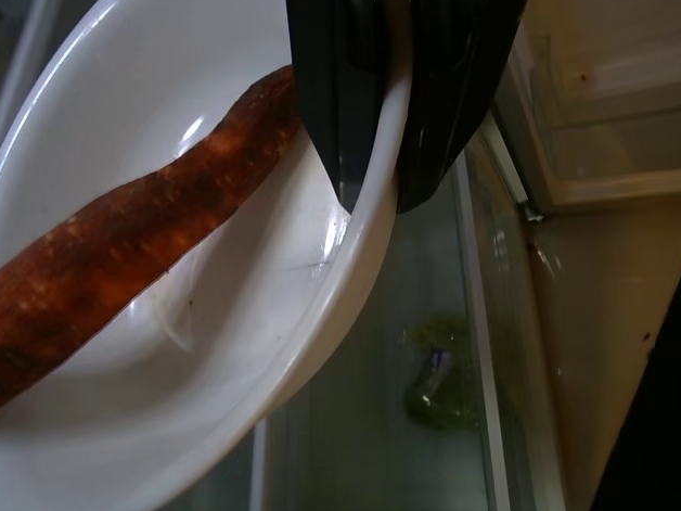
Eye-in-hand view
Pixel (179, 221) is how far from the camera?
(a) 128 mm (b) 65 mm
(a)

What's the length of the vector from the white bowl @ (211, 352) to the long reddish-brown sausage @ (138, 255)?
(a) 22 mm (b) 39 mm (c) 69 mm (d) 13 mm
(b)

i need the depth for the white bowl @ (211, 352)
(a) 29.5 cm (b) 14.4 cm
(b)

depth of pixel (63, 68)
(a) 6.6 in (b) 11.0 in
(a)

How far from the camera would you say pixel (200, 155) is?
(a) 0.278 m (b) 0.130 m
(b)

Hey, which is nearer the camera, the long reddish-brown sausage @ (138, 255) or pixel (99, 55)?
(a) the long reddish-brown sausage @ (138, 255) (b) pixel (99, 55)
(a)

